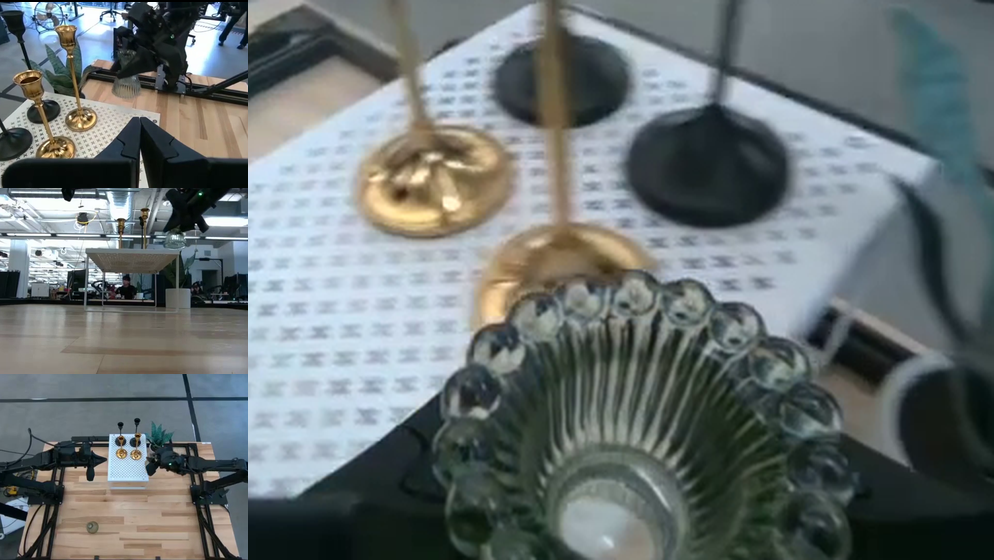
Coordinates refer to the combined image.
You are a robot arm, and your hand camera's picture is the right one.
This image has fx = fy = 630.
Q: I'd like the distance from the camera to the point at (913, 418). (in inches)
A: 11.8 inches.
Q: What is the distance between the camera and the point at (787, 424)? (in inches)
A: 3.0 inches.
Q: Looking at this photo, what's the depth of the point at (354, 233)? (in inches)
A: 9.6 inches.
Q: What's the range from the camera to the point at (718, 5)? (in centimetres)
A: 243.0 centimetres.
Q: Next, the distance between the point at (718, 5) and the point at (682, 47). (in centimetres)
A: 33.4 centimetres.
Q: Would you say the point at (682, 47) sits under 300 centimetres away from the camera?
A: Yep.
